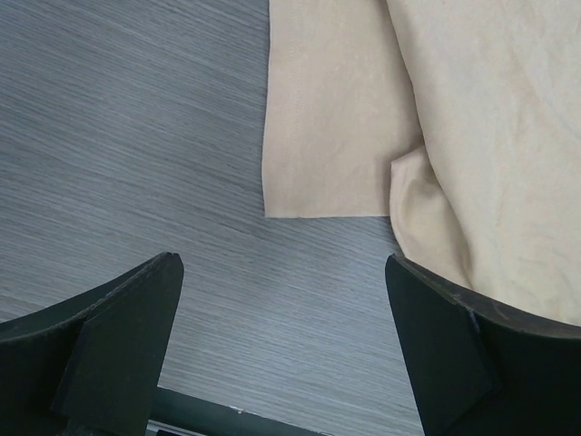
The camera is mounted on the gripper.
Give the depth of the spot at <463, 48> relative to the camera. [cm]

Around 26.1 centimeters.

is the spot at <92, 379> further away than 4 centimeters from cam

yes

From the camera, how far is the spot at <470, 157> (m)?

The camera is 0.268 meters from the spot at <470, 157>.

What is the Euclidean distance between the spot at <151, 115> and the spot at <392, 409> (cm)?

Best guess: 28.5 centimeters.

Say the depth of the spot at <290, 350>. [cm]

It's 26.8 centimeters away.

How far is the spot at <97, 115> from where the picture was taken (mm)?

239 millimeters.

